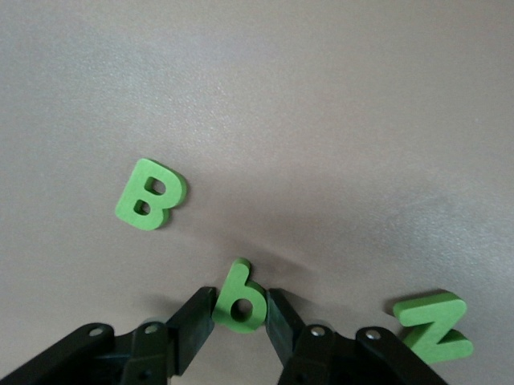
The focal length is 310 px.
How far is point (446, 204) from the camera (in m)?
0.147
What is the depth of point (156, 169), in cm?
14.1
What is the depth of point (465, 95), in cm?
14.1
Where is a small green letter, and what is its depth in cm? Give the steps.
Position in the image: (140, 192)
Edge pixels: (136, 227), (166, 168)
Span in the image = sqrt((166 - 136)^2 + (227 - 168)^2) = 66 px
True span ≈ 3.1 cm
Depth = focal length * true span / span in the image = 310 * 3.1 / 66 = 14.6 cm
